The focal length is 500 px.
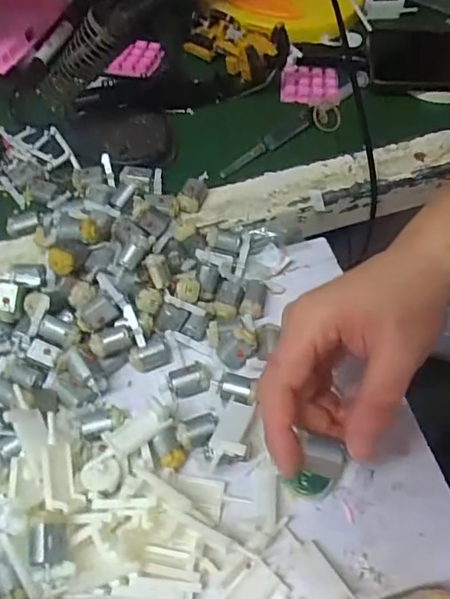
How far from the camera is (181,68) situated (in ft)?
1.819

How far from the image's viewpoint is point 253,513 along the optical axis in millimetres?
307

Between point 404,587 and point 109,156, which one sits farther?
point 109,156

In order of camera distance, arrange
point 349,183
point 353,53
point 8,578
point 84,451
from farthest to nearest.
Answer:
point 353,53
point 349,183
point 84,451
point 8,578

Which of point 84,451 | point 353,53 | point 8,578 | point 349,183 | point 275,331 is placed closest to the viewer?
point 8,578

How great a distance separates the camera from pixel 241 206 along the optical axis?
1.396 feet

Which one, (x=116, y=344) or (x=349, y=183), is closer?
(x=116, y=344)

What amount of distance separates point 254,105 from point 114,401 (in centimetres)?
33.0

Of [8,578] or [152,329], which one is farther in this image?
[152,329]

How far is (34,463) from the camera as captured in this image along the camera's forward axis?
301 mm

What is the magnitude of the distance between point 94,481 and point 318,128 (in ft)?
1.234

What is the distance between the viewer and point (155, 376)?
0.354 meters

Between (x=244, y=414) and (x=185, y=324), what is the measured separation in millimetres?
80

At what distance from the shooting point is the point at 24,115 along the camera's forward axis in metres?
0.501

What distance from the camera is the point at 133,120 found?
1.596 ft

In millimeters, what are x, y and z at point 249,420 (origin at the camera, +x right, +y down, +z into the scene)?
(16, 79, 321)

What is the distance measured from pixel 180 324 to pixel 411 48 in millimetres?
418

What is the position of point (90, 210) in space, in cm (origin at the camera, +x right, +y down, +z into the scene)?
(-10.9, -7.2, 40.5)

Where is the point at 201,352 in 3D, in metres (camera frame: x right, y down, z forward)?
(-0.017, 0.039, 0.365)

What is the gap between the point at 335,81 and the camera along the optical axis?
0.524m

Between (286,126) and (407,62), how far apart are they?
7.32 inches

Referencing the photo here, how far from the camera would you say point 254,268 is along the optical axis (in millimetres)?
399

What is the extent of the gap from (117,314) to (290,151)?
23.8 cm
